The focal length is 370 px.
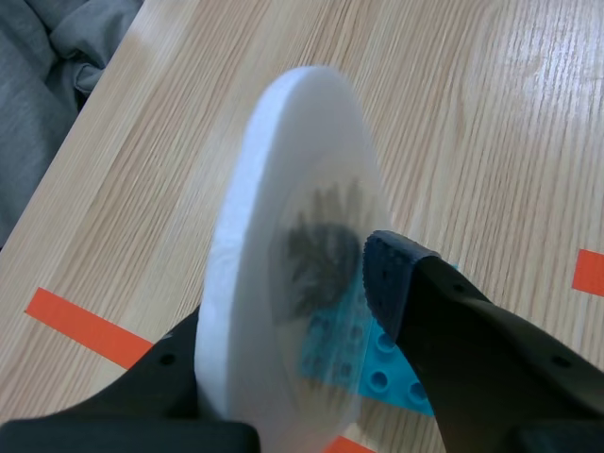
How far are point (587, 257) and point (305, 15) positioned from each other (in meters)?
0.244

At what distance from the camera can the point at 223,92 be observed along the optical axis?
0.918 feet

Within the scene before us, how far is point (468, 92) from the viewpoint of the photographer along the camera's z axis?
0.211m

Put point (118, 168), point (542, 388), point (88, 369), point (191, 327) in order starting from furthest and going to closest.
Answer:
point (118, 168), point (88, 369), point (191, 327), point (542, 388)

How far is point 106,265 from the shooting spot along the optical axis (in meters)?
0.259

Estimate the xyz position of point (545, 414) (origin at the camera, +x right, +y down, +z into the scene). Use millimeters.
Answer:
(44, 33, 68)

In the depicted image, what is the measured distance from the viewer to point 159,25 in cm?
33.6

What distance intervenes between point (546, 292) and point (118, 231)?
10.44 inches

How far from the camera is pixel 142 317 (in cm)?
23.4

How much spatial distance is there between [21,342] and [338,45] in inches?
12.11

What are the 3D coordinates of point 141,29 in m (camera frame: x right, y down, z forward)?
(-0.154, -0.192, 0.344)

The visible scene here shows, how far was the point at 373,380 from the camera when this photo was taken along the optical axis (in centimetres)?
15.8

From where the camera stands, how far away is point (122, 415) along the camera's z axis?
0.199ft

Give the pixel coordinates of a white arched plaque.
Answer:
(283, 169)

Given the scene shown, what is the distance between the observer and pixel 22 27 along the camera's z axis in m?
0.441

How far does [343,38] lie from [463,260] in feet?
0.576

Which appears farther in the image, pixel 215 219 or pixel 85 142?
pixel 85 142

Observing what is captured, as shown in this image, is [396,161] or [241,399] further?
[396,161]
